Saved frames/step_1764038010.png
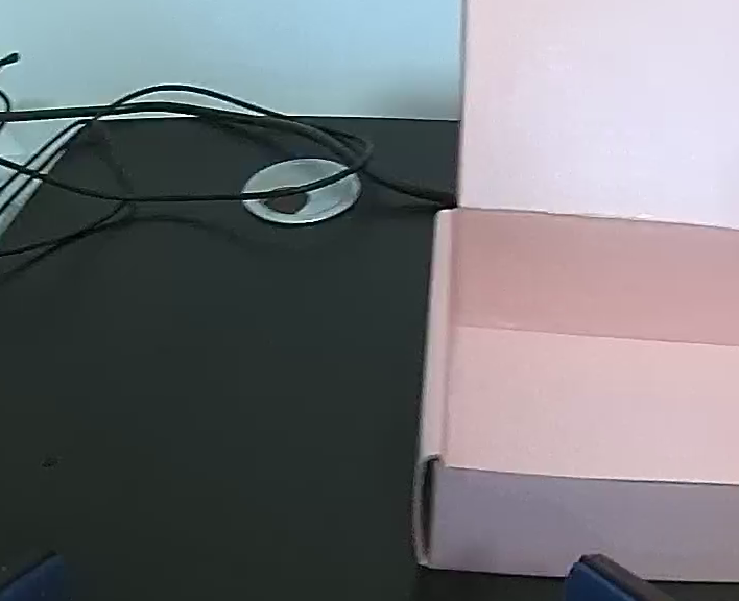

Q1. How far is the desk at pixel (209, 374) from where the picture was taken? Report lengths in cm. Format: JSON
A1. {"value_cm": 30.5}

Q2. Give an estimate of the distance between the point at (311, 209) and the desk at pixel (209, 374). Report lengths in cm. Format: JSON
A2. {"value_cm": 11.7}

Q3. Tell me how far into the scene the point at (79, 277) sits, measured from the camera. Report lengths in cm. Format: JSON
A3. {"value_cm": 35.7}

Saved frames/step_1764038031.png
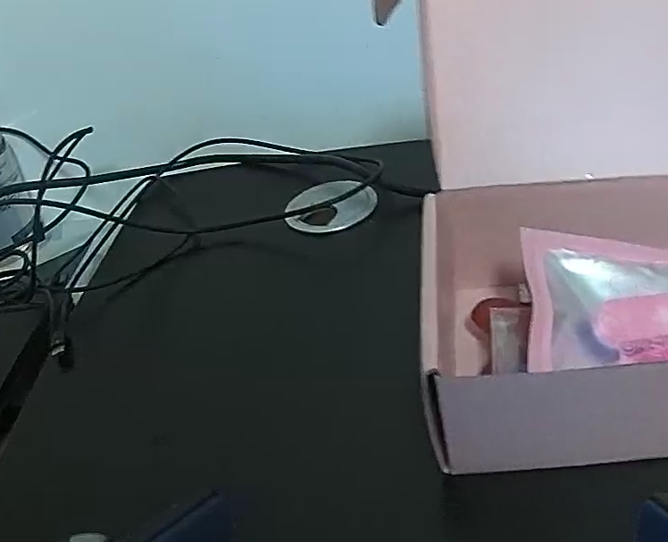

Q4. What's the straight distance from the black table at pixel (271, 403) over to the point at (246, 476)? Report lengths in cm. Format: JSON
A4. {"value_cm": 4.1}

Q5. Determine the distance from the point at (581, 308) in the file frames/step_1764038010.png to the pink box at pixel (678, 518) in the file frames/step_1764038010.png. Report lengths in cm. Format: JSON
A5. {"value_cm": 11.6}

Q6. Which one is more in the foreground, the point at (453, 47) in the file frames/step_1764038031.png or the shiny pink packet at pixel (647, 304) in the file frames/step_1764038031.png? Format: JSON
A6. {"value": "shiny pink packet at pixel (647, 304) in the file frames/step_1764038031.png"}

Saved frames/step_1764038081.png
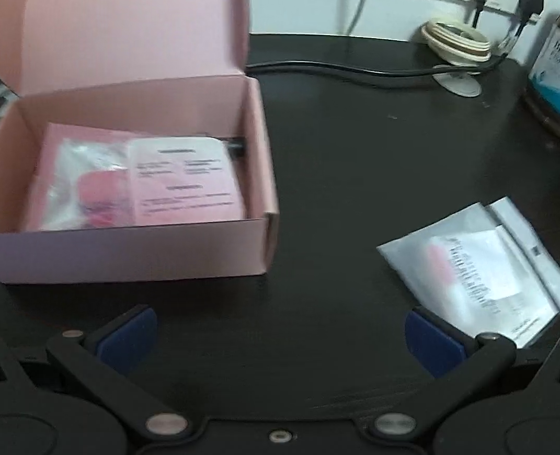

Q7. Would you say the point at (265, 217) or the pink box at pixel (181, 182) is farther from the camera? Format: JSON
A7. {"value": "pink box at pixel (181, 182)"}

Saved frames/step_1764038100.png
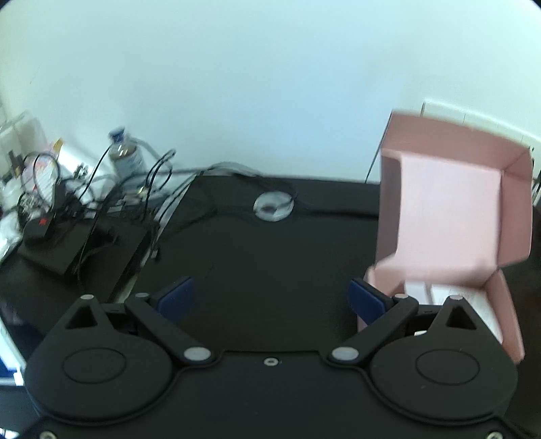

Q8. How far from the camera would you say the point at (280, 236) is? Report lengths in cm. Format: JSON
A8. {"value_cm": 34.0}

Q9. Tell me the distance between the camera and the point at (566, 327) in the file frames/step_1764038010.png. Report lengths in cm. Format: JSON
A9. {"value_cm": 30.9}

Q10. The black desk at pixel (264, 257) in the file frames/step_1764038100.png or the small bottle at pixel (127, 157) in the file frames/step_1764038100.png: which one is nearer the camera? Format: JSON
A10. {"value": "black desk"}

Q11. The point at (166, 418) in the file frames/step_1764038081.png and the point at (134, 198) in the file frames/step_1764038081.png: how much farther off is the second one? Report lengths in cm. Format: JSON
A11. {"value_cm": 14.3}

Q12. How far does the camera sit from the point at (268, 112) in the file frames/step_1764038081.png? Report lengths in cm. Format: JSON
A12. {"value_cm": 31.3}

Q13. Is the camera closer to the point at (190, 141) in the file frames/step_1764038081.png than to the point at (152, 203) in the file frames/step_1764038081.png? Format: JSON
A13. {"value": false}

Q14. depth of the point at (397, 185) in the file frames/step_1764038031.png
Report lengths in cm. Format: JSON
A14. {"value_cm": 41.6}

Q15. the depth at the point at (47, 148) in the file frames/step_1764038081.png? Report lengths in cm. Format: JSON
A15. {"value_cm": 21.0}

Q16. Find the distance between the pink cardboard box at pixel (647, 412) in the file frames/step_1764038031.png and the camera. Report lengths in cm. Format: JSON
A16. {"value_cm": 21.1}

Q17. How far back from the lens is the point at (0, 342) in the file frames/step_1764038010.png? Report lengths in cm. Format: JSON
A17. {"value_cm": 32.4}

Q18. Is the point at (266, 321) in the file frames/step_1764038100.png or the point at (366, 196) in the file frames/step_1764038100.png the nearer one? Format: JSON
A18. {"value": "point at (266, 321) in the file frames/step_1764038100.png"}

